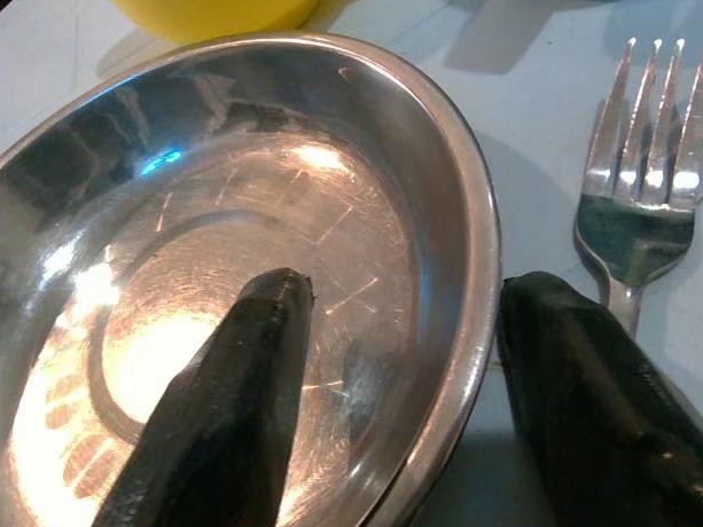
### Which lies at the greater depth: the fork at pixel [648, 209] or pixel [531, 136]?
Pixel [531, 136], I'd say.

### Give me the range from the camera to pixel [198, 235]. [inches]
Pixel [198, 235] sits about 6.3 in away.

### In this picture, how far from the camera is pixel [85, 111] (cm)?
Close to 16.6 cm.

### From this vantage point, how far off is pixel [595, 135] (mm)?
About 118 mm from the camera.

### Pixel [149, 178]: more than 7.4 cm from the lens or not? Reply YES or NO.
YES

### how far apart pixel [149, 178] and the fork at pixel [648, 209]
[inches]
roughly 6.5 in

